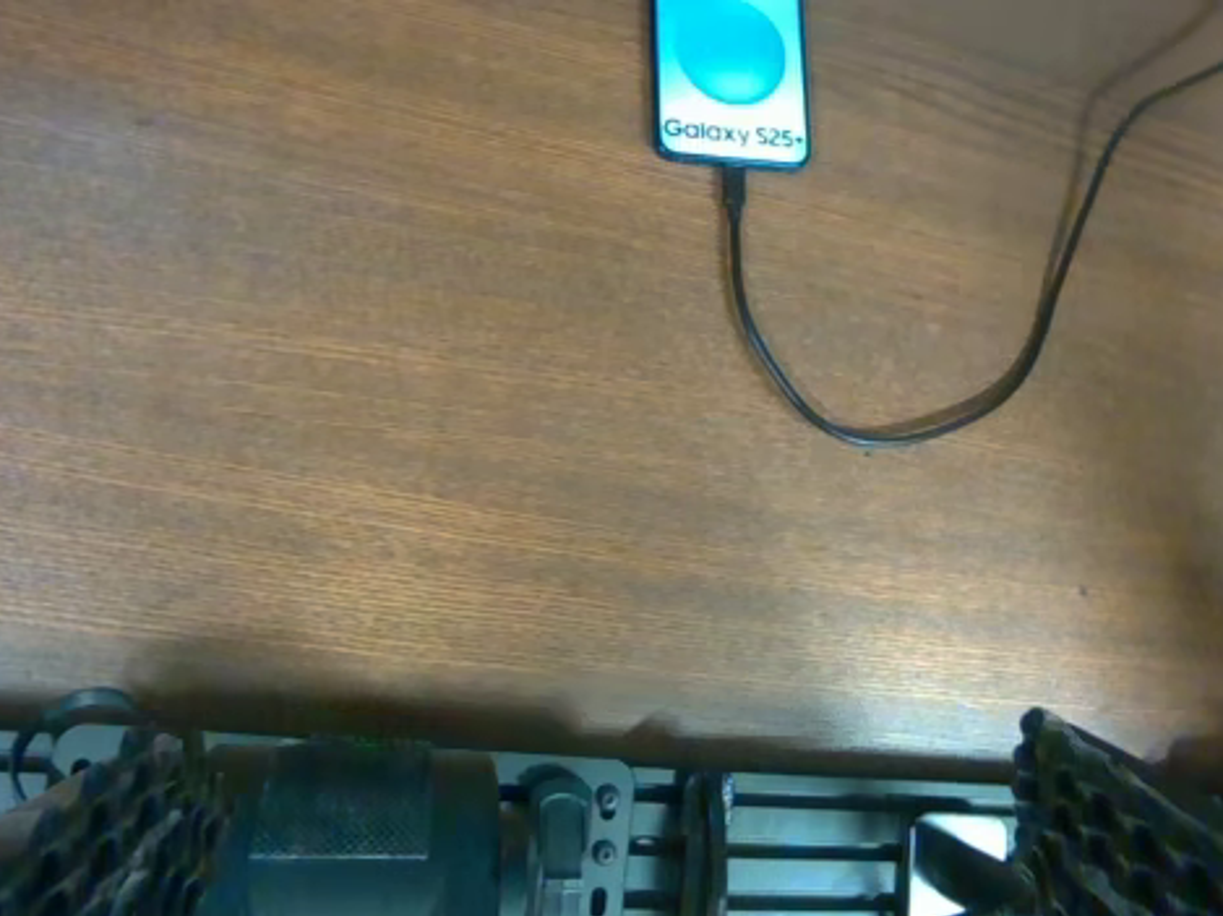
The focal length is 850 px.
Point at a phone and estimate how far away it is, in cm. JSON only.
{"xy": [731, 43], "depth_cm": 39.8}
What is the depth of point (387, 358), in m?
0.349
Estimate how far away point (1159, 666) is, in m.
0.428
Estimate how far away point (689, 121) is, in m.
0.388
